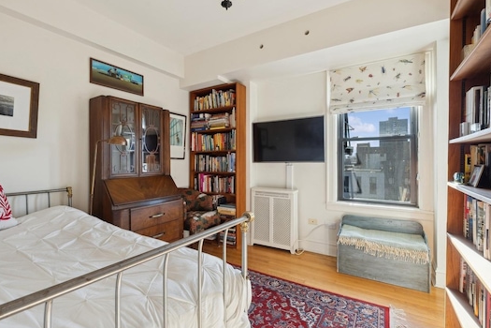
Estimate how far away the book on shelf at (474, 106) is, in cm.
119.1
